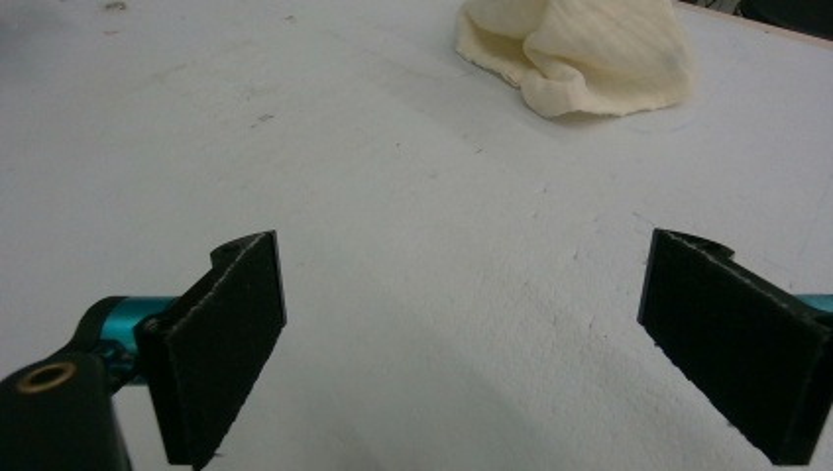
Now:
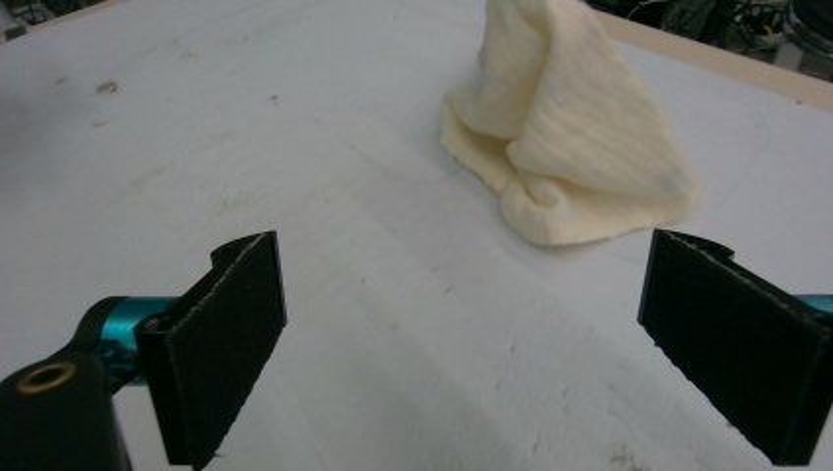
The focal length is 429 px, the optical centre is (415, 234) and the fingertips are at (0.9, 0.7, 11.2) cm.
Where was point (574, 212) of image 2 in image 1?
[590, 89]
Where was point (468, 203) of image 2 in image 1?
[488, 92]
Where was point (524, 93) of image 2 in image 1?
out of view
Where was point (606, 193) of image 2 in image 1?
[615, 79]
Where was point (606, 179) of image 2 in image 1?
[617, 56]
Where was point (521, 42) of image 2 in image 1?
out of view
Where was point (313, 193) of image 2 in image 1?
[339, 84]
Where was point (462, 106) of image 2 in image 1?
[480, 10]
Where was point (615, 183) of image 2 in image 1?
[626, 60]
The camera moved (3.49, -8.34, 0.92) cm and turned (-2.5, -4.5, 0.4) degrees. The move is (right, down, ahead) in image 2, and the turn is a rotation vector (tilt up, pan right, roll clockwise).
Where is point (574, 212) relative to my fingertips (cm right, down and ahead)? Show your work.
In image 1: (590, 89)
Lens distortion: small
With the camera's turn undone = (590, 89) rotated by (2.5, 4.5, -0.4) degrees = (633, 61)
Shift in y = 61 − 212 = -151 px
Pixels from centre = 61 − 234 = -173 px
Depth = (focal length × move down − pixels from centre × move ahead) / shift = (429 × (-8.34) − (-173) × 0.92) / (-151) = (-3577.86 − (-159.16)) / (-151) = -3418.7 / (-151) = 22.6 cm
Right of the camera = (x − centre x) × depth / focal length = (574 − 415) × 22.6 / 429 = 8.4 cm
Down from the camera = (y − centre y) × depth / focal length = (212 − 234) × 22.6 / 429 = -1.2 cm
From the fingertips = (right, down, depth) − fingertips = (8.4, -1.2, 22.6) − (0.9, 0.7, 11.2) = (7.5, -1.9, 11.4) cm
If I closed now, would that point be between the fingertips? no
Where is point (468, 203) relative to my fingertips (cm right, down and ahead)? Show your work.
In image 1: (488, 92)
Lens distortion: small
With the camera's turn undone = (488, 92) rotated by (2.5, 4.5, -0.4) degrees = (524, 68)
Shift in y = 68 − 203 = -135 px
Pixels from centre = 68 − 234 = -166 px
Depth = (focal length × move down − pixels from centre × move ahead) / shift = (429 × (-8.34) − (-166) × 0.92) / (-135) = (-3577.86 − (-152.72)) / (-135) = -3425.14 / (-135) = 25.4 cm
Right of the camera = (x − centre x) × depth / focal length = (468 − 415) × 25.4 / 429 = 3.1 cm
Down from the camera = (y − centre y) × depth / focal length = (203 − 234) × 25.4 / 429 = -1.8 cm
From the fingertips = (right, down, depth) − fingertips = (3.1, -1.8, 25.4) − (0.9, 0.7, 11.2) = (2.2, -2.5, 14.2) cm
If I closed now, would that point be between the fingertips? no
